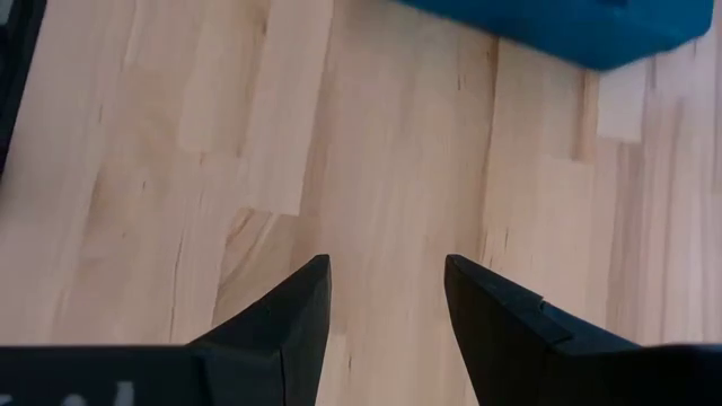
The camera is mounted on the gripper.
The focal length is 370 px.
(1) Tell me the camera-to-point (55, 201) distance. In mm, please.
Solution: ~243 mm
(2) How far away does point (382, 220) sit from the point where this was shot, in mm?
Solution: ~273 mm
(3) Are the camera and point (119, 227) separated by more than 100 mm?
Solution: Yes
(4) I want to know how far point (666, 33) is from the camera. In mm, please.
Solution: ~243 mm
